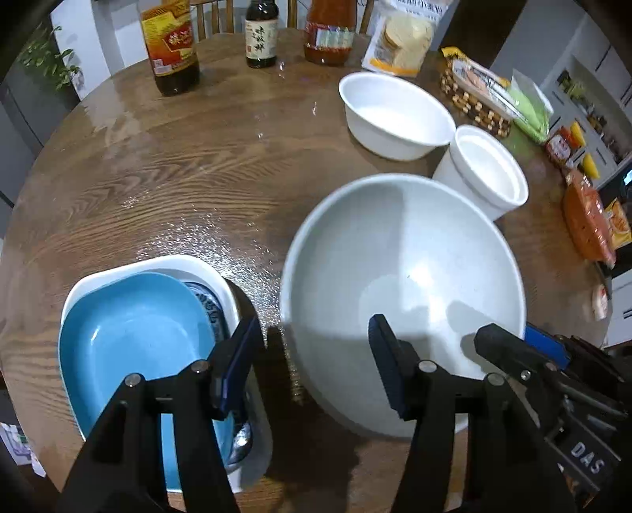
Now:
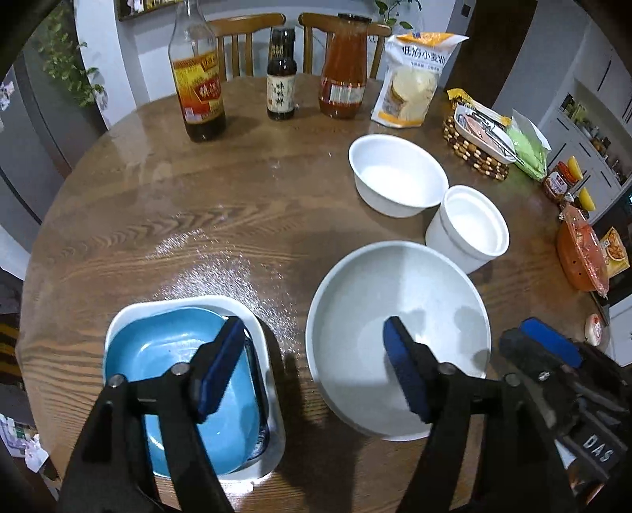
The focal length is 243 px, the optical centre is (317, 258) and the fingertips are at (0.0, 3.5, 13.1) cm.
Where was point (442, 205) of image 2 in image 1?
[453, 144]
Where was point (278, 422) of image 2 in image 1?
[260, 415]
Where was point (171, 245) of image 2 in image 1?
[132, 204]
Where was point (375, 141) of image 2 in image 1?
[369, 79]
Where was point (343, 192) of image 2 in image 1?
[334, 134]
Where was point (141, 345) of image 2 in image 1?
[96, 326]
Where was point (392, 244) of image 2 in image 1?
[392, 178]
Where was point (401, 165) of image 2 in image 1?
[399, 102]
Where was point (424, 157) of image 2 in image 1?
[424, 97]
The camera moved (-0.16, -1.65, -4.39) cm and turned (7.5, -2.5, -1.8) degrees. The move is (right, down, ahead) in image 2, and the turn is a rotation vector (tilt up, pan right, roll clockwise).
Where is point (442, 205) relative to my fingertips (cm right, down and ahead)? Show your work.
Same point in image 1: (453, 144)
Lens distortion: too large to triangulate
Depth: about 20.3 cm
Right of the camera: about 11.8 cm
Down from the camera: about -5.0 cm
From the fingertips = (right, down, depth) - fingertips = (11.8, -5.0, 20.3) - (0.0, 3.5, 13.1) = (11.8, -8.5, 7.2) cm
Between the fingers? no
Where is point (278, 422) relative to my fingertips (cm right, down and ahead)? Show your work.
Same point in image 1: (260, 415)
Lens distortion: too large to triangulate
Depth: about 13.8 cm
Right of the camera: about -2.7 cm
Down from the camera: about 11.3 cm
From the fingertips = (right, down, depth) - fingertips = (-2.7, 11.3, 13.8) - (0.0, 3.5, 13.1) = (-2.7, 7.8, 0.7) cm
Between the fingers? no
